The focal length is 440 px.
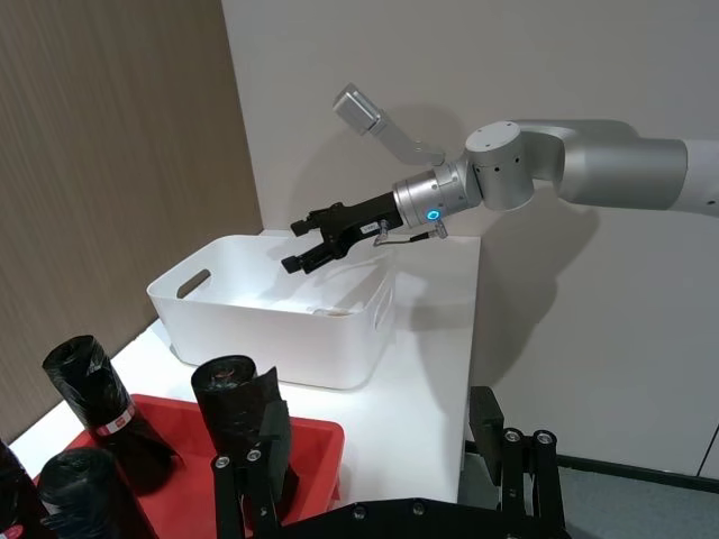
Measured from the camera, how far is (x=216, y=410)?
315 mm

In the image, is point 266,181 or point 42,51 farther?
point 266,181

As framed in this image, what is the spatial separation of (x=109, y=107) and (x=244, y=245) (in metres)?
0.264

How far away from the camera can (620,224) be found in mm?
855

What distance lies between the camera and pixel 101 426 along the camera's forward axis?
0.374 metres

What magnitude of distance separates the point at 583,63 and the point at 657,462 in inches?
38.47

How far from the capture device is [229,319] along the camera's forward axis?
526 mm

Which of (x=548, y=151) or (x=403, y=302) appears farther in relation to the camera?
(x=403, y=302)

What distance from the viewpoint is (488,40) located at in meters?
0.752

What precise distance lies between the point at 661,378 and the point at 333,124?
91.6 cm

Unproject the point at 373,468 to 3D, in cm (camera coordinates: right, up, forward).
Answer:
(1.2, -20.7, 44.6)

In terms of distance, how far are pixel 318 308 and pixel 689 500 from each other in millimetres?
1131

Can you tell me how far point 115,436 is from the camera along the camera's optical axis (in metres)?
0.381

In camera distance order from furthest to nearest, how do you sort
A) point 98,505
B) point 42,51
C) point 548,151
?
point 42,51 → point 548,151 → point 98,505

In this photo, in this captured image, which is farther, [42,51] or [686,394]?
[686,394]

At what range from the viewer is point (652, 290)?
2.962 ft

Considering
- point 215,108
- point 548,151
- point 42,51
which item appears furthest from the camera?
point 215,108

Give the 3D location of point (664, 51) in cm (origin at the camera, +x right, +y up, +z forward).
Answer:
(48.7, 34.3, 70.5)

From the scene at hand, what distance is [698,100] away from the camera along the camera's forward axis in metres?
0.725

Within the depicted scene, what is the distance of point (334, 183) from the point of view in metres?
0.936

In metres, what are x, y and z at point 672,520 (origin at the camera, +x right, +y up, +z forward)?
(0.764, -0.630, 1.081)

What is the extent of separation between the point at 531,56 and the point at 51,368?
800 mm

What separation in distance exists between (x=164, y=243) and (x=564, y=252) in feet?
2.498
